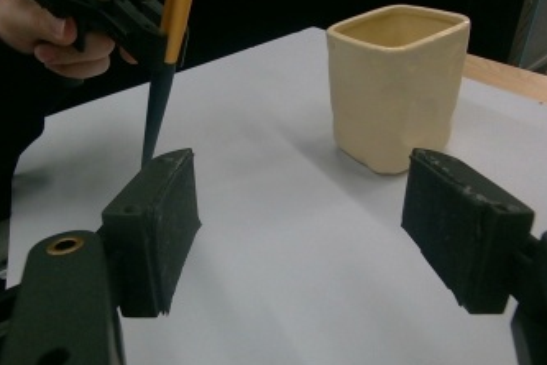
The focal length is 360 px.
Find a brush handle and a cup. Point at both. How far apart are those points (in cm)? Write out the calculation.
Brush handle: at (158, 97), depth ≈ 22.6 cm
Cup: at (398, 89), depth ≈ 24.5 cm
Offset across the image ≈ 15.9 cm
Depth offset = 24.5 − 22.6 = 1.9 cm
Straight-line distance = √(offset across the image² + depth offset²) = √(15.9² + 1.9²) = 16.0 cm
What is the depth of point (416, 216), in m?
0.104
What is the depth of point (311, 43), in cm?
56.7
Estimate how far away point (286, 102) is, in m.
0.430
